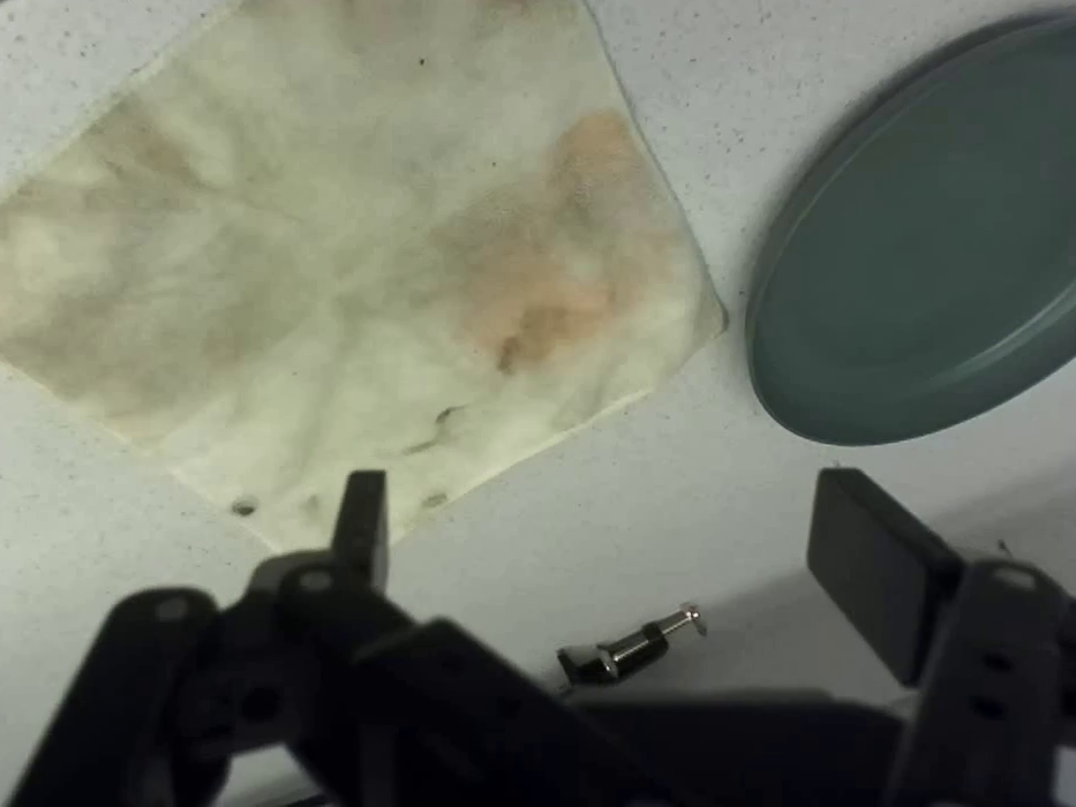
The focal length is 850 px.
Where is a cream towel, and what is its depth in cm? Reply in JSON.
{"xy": [361, 241], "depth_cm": 38.0}
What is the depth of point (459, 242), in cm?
39.2
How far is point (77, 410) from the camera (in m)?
0.408
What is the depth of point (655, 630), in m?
0.672
